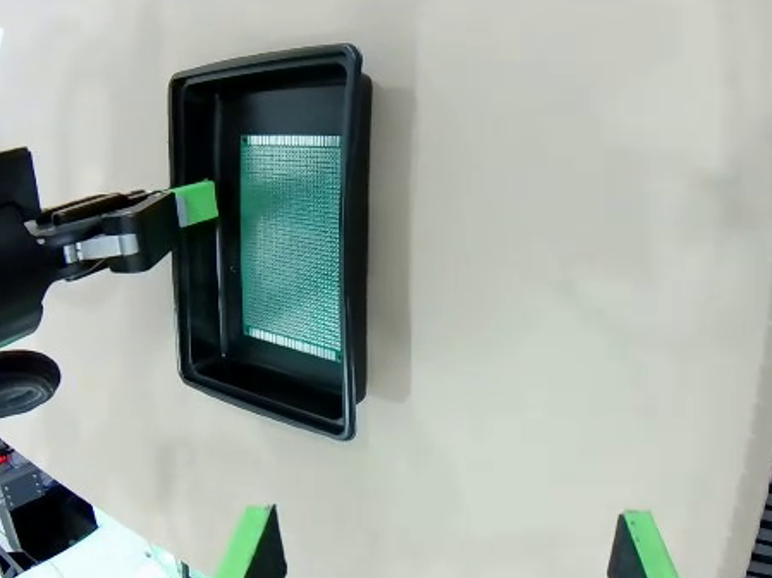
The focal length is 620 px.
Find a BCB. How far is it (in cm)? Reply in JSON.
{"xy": [293, 241], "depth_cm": 32.5}
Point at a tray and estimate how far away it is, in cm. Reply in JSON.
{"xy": [270, 74], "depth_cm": 28.4}
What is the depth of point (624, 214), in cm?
23.2
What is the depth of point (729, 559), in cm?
24.3
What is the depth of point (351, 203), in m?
0.266
